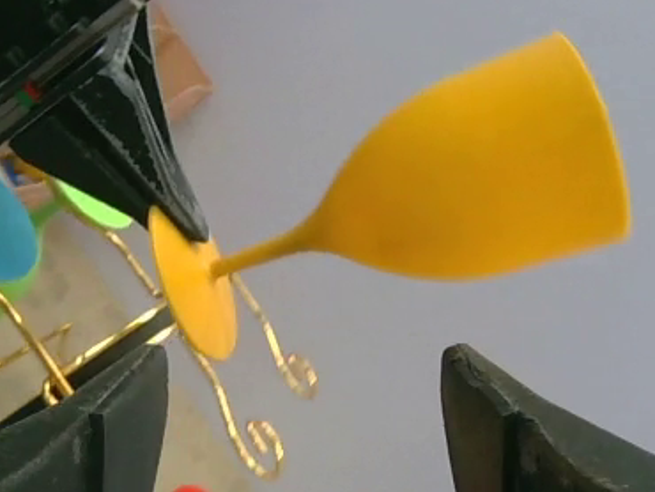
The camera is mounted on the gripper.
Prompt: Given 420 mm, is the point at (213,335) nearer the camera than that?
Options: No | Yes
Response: Yes

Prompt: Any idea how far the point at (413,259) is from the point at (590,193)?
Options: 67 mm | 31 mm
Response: 67 mm

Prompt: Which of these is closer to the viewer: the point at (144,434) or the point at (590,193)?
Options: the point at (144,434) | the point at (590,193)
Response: the point at (144,434)

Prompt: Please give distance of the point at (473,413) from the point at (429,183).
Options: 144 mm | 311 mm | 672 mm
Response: 144 mm

